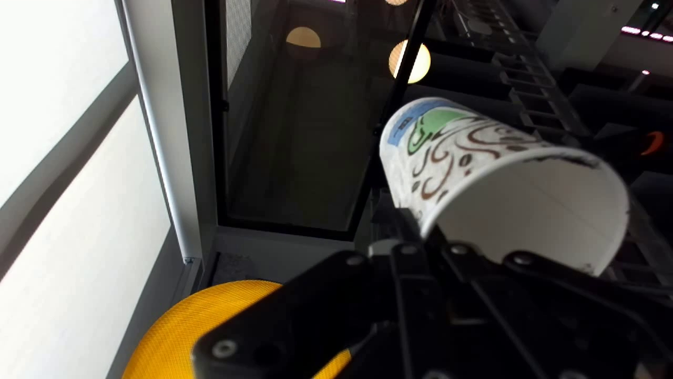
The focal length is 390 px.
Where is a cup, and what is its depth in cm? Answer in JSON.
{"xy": [462, 145], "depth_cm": 15.4}
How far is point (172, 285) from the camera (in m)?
1.430
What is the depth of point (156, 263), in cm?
125.4
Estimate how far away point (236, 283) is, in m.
0.945
